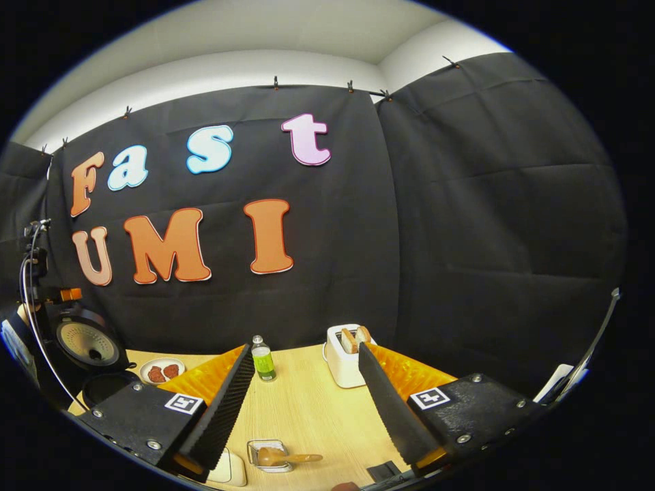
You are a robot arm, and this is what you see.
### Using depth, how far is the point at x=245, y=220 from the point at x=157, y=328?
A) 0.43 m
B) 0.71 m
B) 0.71 m

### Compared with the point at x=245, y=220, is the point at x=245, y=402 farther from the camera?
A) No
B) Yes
A) No

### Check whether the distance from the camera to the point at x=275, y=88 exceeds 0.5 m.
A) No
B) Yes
B) Yes

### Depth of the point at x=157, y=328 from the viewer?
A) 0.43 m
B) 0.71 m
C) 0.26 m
B) 0.71 m

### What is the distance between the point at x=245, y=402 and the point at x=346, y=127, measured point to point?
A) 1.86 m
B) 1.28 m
B) 1.28 m

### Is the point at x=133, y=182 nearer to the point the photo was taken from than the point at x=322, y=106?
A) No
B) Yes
B) Yes

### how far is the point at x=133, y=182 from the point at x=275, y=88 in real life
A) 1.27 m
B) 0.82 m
B) 0.82 m

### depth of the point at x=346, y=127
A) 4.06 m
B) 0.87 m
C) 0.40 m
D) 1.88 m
B) 0.87 m

